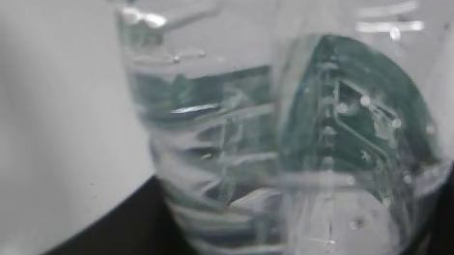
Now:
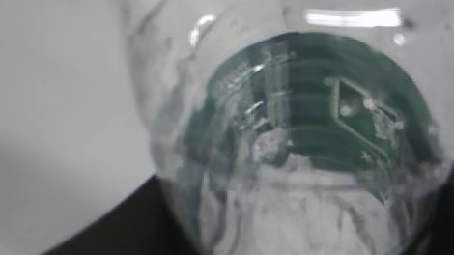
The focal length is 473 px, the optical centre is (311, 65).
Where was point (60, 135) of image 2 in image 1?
[24, 0]
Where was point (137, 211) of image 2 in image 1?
on the gripper
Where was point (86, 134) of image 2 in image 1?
[48, 11]
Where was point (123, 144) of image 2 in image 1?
[78, 36]
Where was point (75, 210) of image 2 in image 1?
[11, 84]
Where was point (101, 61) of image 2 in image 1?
out of view
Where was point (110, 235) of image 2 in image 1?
on the gripper
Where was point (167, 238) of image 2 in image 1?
on the gripper
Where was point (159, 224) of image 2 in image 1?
on the gripper
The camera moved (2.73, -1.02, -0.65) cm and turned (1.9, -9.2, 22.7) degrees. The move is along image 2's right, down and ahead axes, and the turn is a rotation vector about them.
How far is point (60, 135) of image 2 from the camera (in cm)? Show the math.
Match in image 1: (24, 0)
Lens distortion: small
With the camera's turn undone = (24, 0) rotated by (-1.9, 9.2, -22.7) degrees = (118, 112)
Shift in x = 118 - 60 = 58 px
Pixels from centre = 118 - 311 = -193 px
Depth = (focal length * move right - pixels from centre * move ahead) / shift = (473 * 2.73 - (-193) * (-0.65)) / 58 = (1291.29 - 125.45) / 58 = 1165.84 / 58 = 20.1 cm
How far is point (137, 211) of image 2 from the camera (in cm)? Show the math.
Match in image 1: it moves with the camera, so can't triangulate
Estimated depth: about 8.3 cm
